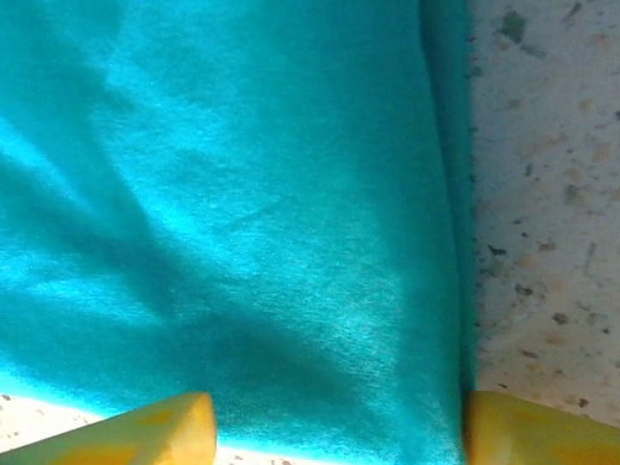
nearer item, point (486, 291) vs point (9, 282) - point (486, 291)
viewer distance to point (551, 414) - 3.0 in
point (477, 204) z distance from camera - 3.1 in
